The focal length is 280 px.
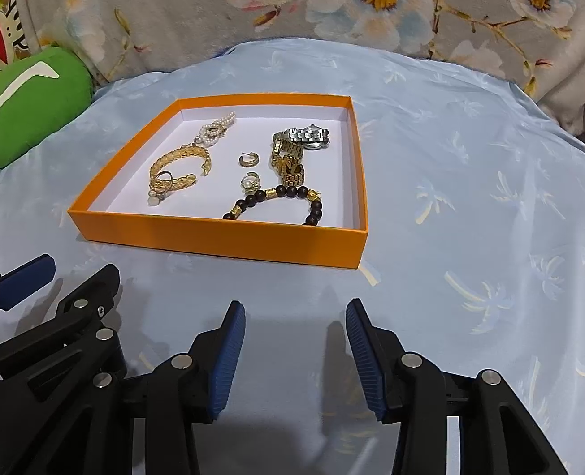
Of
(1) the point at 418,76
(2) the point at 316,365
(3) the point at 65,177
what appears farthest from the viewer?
(1) the point at 418,76

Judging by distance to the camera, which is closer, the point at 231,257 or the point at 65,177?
the point at 231,257

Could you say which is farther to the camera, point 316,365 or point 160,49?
point 160,49

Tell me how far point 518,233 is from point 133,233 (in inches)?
11.37

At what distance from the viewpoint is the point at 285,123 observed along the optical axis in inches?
11.44

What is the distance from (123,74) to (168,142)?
15.06 inches

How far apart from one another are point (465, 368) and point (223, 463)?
12.5cm

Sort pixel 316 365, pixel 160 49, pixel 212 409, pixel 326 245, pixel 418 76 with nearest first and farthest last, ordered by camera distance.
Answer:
1. pixel 212 409
2. pixel 316 365
3. pixel 326 245
4. pixel 418 76
5. pixel 160 49

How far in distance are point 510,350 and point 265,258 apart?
158mm

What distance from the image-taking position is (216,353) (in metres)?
0.080

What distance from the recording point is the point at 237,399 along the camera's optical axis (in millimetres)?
108

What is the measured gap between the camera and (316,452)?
91 mm

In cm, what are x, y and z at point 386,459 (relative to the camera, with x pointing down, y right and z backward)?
(9.6, 4.0, -8.6)

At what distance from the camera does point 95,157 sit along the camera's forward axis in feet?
0.902

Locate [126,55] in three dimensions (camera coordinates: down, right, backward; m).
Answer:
(-0.384, -0.349, -0.412)

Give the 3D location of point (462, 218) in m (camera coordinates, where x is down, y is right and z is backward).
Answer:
(-0.015, 0.132, -0.186)

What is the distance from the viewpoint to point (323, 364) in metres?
0.120

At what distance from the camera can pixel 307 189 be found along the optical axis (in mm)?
209

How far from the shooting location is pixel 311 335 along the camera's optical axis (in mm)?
131

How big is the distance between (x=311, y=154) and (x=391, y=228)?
10.8 cm

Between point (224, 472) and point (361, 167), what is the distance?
0.191 meters

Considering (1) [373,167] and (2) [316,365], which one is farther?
(1) [373,167]

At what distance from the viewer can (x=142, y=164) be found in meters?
0.245
